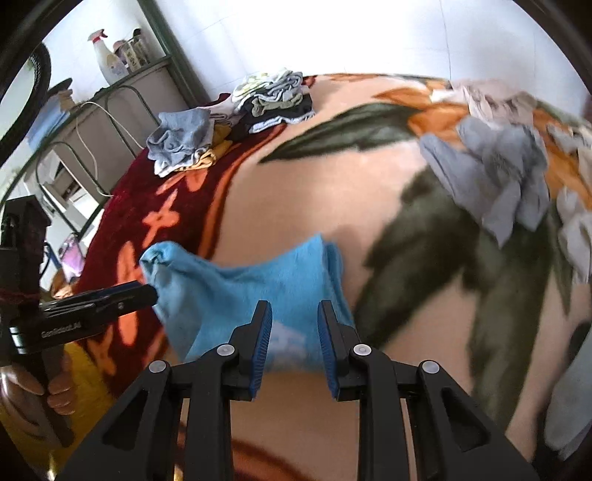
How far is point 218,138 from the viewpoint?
0.374 metres

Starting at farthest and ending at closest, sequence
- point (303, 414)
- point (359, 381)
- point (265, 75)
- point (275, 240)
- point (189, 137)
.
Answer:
point (265, 75) > point (189, 137) > point (275, 240) > point (303, 414) > point (359, 381)

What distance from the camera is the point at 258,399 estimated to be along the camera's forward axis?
5.97 inches

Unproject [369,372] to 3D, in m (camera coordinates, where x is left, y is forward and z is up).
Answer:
(-0.024, 0.064, -0.041)

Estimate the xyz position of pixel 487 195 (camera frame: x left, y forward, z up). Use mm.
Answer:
(-174, 148, 48)

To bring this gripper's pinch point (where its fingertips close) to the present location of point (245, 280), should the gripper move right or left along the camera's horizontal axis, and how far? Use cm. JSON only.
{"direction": "left", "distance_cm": 4.5}

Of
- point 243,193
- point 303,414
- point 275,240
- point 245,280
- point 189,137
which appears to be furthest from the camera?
point 189,137

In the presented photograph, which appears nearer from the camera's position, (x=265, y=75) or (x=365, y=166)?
(x=365, y=166)

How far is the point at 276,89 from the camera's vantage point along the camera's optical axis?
33.5 centimetres

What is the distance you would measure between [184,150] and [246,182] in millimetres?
150

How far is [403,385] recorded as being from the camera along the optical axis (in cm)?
6.3

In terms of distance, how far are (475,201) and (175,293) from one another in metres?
0.295

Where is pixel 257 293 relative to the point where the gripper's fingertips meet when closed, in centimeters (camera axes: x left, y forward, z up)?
(3.3, 5.5, -0.2)

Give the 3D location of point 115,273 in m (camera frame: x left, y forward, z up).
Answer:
(0.295, 0.284, -0.042)

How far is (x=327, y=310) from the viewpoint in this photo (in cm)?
10.7

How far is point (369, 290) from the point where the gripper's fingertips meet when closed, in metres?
0.066

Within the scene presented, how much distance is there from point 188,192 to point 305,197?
0.208m

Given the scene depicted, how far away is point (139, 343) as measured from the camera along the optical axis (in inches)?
8.37

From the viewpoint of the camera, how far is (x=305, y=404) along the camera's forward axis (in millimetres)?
141

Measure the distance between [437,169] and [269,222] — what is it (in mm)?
180

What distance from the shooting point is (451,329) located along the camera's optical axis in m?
0.130

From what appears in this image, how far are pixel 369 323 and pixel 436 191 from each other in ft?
0.433

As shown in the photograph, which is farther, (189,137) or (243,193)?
(189,137)

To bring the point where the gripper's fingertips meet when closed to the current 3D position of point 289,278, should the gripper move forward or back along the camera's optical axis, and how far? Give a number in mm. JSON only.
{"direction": "forward", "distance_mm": 49}

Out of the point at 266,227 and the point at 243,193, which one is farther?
the point at 243,193

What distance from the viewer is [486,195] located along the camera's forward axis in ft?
0.486

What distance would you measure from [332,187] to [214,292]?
15.4cm
